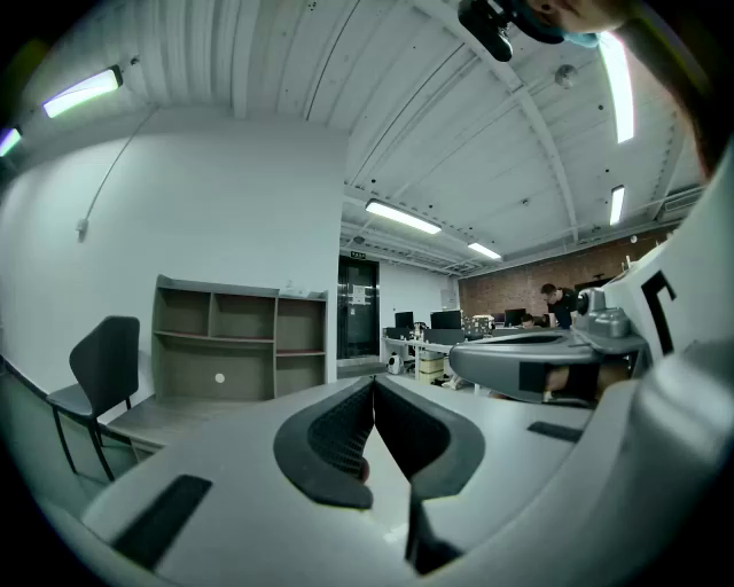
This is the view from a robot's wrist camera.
Say whether point column 364, row 330 sits closer to the lens than point column 468, row 284 does. yes
What depth does the camera see point column 397, row 245 at in meters? about 3.78 m
camera to point column 405, row 170 longer than camera to point column 349, row 400? yes
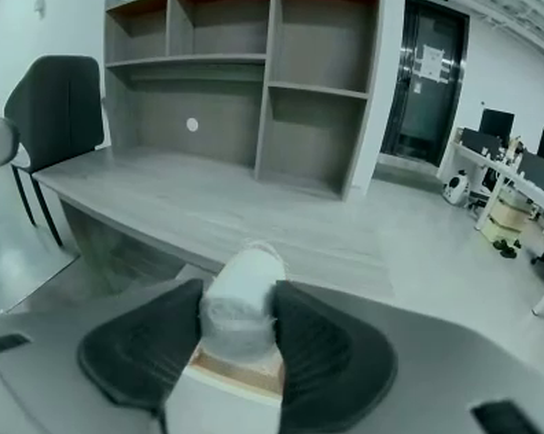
Say whether point column 81, row 69 sits closer to the lens than point column 433, row 199 does. yes
What depth does the camera see point column 151, row 197 at in meters? about 0.44 m
camera to point column 114, row 160 longer than camera to point column 414, row 47? no
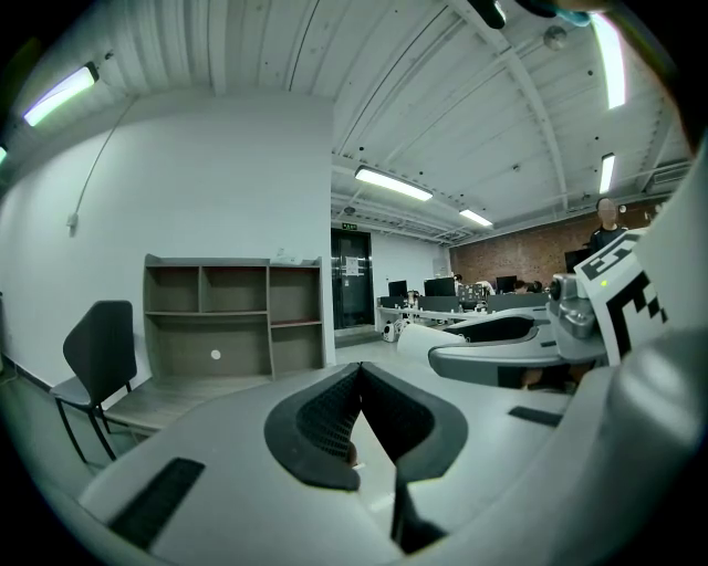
Say whether point column 495, row 182 sits closer to the lens than point column 263, row 271 does. no
What depth does the camera see point column 482, row 332 at in meters? about 0.15 m
camera to point column 382, row 266 longer than camera to point column 347, row 128? yes
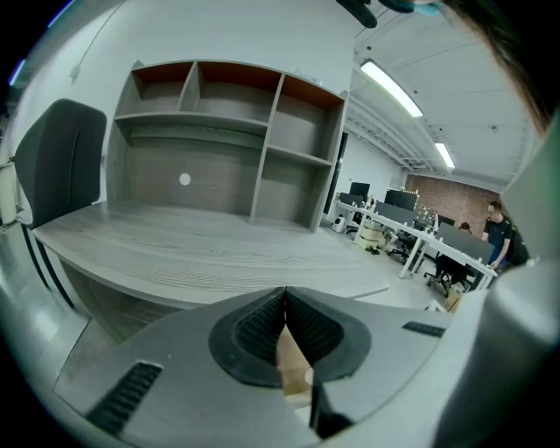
Say whether point column 276, row 148 sits closer to the lens than point column 376, row 248 does. yes
What depth does the camera see point column 364, row 155 at in meters? about 3.06 m
camera to point column 359, row 204 longer than camera to point column 333, row 112? yes
